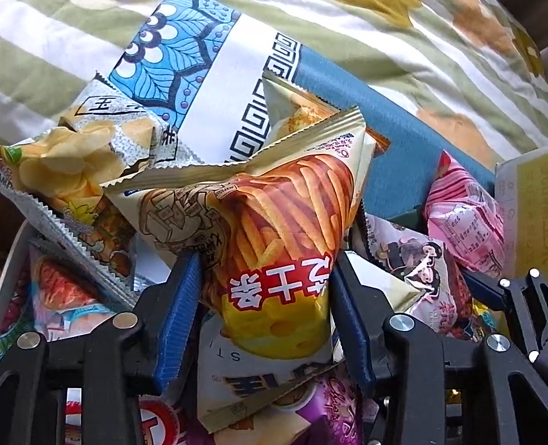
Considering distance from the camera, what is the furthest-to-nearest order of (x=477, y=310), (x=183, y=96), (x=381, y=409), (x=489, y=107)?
(x=489, y=107) > (x=477, y=310) > (x=183, y=96) > (x=381, y=409)

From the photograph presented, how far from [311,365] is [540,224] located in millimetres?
273

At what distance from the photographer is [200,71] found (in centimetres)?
22.3

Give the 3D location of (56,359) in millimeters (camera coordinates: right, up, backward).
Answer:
(-53, -36, -66)

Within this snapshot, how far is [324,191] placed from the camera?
0.116m

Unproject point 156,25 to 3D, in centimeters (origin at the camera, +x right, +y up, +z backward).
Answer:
(-8.9, 14.6, -21.2)

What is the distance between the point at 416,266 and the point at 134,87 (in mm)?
211

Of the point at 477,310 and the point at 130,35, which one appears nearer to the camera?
the point at 477,310

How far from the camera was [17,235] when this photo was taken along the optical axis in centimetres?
13.7

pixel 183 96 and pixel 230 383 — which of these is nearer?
pixel 230 383

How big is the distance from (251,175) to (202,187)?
0.060 ft

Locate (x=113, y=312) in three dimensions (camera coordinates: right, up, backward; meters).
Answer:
(-0.072, -0.043, -0.138)

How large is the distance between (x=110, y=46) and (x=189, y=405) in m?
0.443

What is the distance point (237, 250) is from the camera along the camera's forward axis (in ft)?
0.339

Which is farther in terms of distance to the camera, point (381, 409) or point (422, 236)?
point (422, 236)

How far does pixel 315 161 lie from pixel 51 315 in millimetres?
135

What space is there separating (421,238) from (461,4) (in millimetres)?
802

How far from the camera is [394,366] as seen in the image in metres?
0.069

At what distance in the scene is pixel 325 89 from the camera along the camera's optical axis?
261 millimetres

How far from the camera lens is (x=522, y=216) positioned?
0.266 m

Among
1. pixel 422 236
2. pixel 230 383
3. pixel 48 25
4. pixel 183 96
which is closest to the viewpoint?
pixel 230 383

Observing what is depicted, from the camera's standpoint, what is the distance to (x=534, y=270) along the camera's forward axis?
0.192m

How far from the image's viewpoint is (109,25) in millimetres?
378
